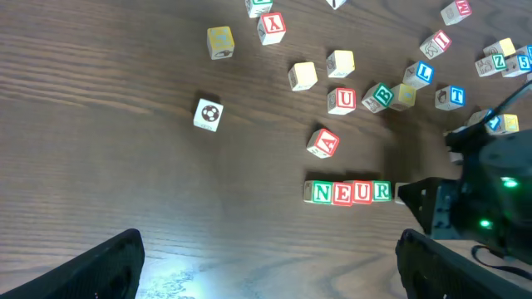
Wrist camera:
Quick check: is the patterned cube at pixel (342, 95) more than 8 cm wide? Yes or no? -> no
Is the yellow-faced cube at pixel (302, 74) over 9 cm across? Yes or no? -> no
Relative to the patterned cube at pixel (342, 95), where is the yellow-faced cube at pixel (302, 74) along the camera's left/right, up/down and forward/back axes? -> 6.0 cm to the left, then 2.7 cm up, then 1.2 cm back
